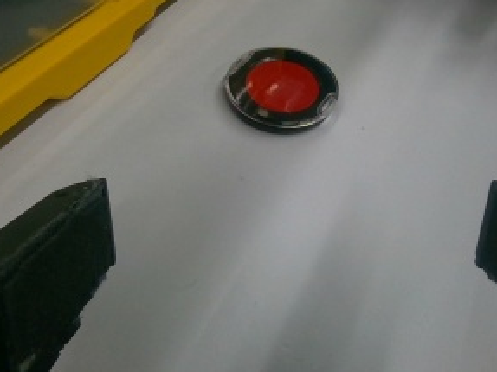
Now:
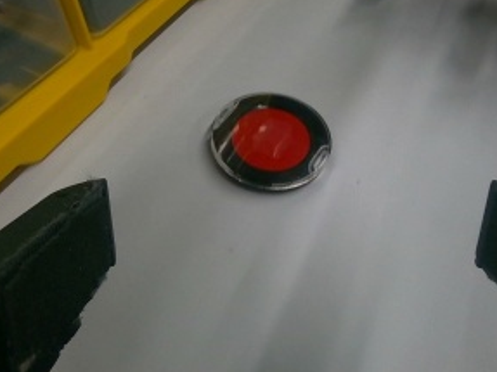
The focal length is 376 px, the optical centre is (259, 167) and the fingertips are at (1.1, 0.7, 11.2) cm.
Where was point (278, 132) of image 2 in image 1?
[290, 81]
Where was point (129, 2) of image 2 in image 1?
out of view
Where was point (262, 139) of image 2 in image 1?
[274, 86]
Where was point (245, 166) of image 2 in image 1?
[257, 108]
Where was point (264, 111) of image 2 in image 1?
[277, 63]
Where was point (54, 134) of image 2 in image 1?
[82, 74]
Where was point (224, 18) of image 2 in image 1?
out of view
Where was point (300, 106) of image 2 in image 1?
[310, 59]
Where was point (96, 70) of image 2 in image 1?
[123, 17]
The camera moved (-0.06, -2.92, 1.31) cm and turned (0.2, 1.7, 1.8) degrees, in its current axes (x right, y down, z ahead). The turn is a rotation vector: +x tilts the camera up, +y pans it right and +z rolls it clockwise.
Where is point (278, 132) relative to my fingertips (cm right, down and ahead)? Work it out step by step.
Same point in image 1: (290, 81)
Lens distortion: small
With the camera's turn undone = (290, 81) rotated by (-0.2, -1.7, -1.8) degrees = (276, 82)
Parallax in y = 82 - 132 = -50 px
Pixels from centre = 82 - 167 = -85 px
Depth = (focal length * move down - pixels from centre * move ahead) / parallax = (376 * (-2.92) - (-85) * 1.31) / (-50) = (-1097.92 - (-111.35)) / (-50) = -986.57 / (-50) = 19.7 cm
Right of the camera = (x - centre x) * depth / focal length = (278 - 259) * 19.7 / 376 = 1.0 cm
Down from the camera = (y - centre y) * depth / focal length = (132 - 167) * 19.7 / 376 = -1.8 cm
From the fingertips = (right, down, depth) - fingertips = (1.0, -1.8, 19.7) - (1.1, 0.7, 11.2) = (-0.1, -2.5, 8.5) cm
Between the fingers? no
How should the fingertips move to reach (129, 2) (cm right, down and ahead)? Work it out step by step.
Same point in image 1: out of view, so can't triangulate
Depth ~ 21.0 cm
Right of the camera ~ -7.4 cm
Down from the camera ~ -9.3 cm
From the fingertips = (right, down, depth) - fingertips = (-7.4, -9.3, 21.0) - (1.1, 0.7, 11.2) = (-8.5, -10.0, 9.8) cm
Between the fingers? no
